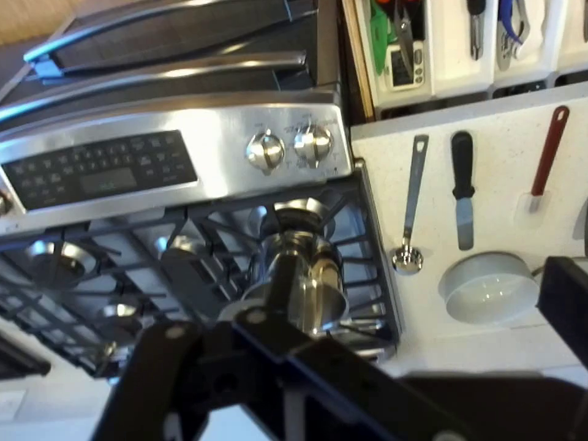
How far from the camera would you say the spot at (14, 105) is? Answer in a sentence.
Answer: From the viewpoint of this photo, the spot at (14, 105) is 32.8 in away.
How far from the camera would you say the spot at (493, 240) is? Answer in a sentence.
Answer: From the viewpoint of this photo, the spot at (493, 240) is 31.2 in away.
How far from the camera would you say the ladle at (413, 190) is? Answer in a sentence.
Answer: From the viewpoint of this photo, the ladle at (413, 190) is 27.8 in away.
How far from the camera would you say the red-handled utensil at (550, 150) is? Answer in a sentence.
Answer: From the viewpoint of this photo, the red-handled utensil at (550, 150) is 24.9 in away.
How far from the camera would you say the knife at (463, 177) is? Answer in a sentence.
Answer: From the viewpoint of this photo, the knife at (463, 177) is 26.5 in away.
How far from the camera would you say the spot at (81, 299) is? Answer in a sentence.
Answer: From the viewpoint of this photo, the spot at (81, 299) is 38.3 in away.
